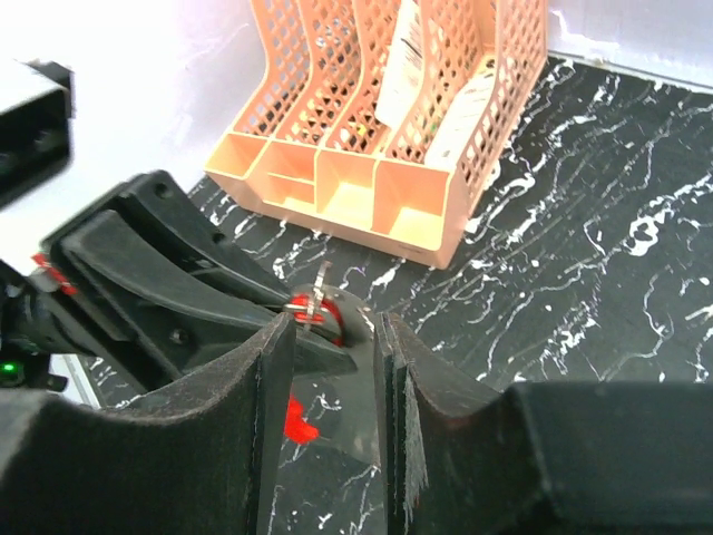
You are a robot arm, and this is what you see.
Which lies at a shorter distance from the camera: the point at (313, 312) or the point at (377, 222)? Tell me briefly. The point at (313, 312), by the look of it.
How far is the point at (408, 410) from where the picture was taken? Roughly is fine. Tell me briefly. Depth: 8 centimetres.
Give me the range from the camera to the point at (283, 321). Roughly is fine. Tell me briefly. 13 centimetres from the camera.
In three-dimensional space, how far apart are the point at (408, 410) and the point at (534, 358)? Roughly is fine. Tell me briefly. Looks like 35 centimetres.
Do you think the point at (534, 358) or the point at (690, 89) is closer to the camera? Answer in a sentence. That would be the point at (534, 358).
What's the straight distance from the point at (313, 312) over to the point at (378, 517)? Roughly is fine. Tell me briefly. Approximately 28 centimetres.
Quick check: how far is the point at (377, 222) from the point at (283, 321)? Roughly is fine. Tell me briefly. Somewhere around 36 centimetres.
